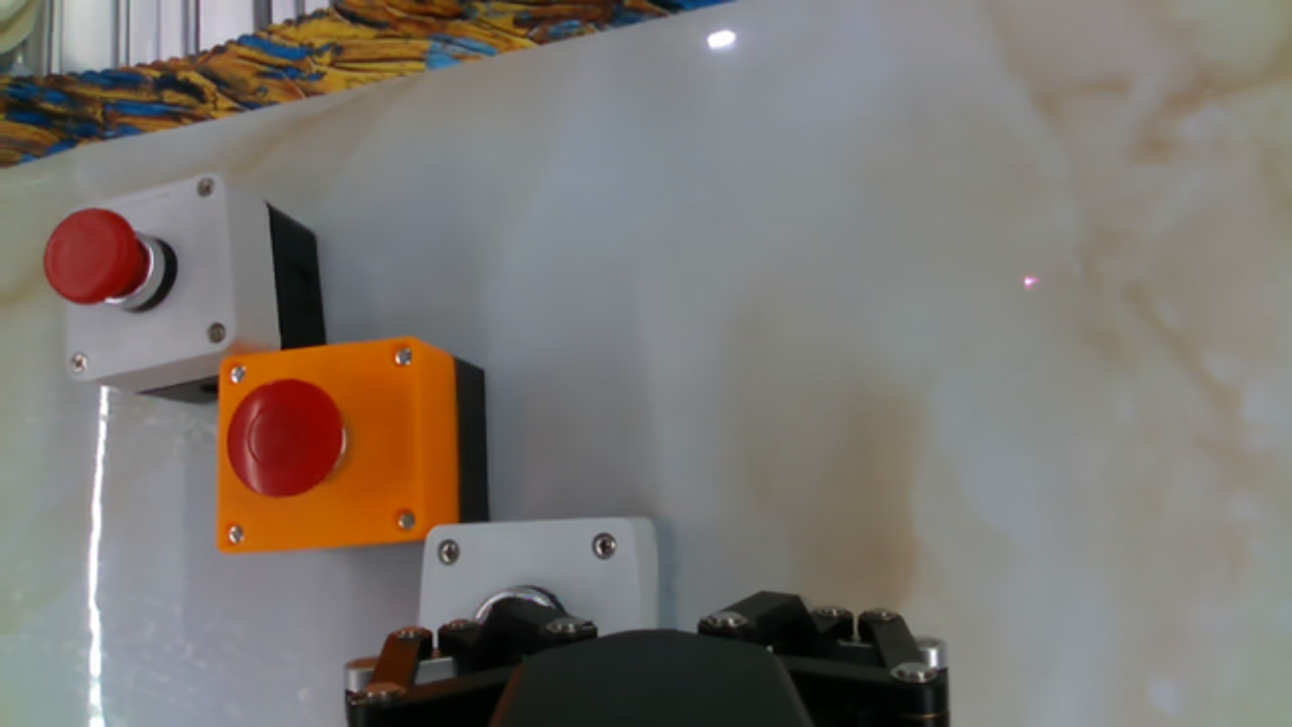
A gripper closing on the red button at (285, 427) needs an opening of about 0.04 meters.
